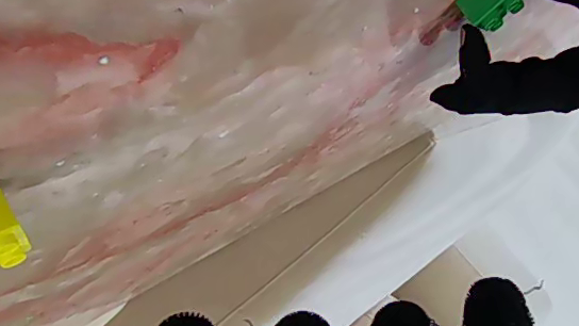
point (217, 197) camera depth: 16.3 in
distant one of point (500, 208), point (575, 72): point (500, 208)
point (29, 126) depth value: 8.7 in
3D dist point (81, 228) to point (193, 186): 2.6 in
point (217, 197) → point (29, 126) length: 7.9 in
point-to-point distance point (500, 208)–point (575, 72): 12.4 in
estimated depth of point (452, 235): 23.6 in
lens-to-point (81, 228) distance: 12.7 in
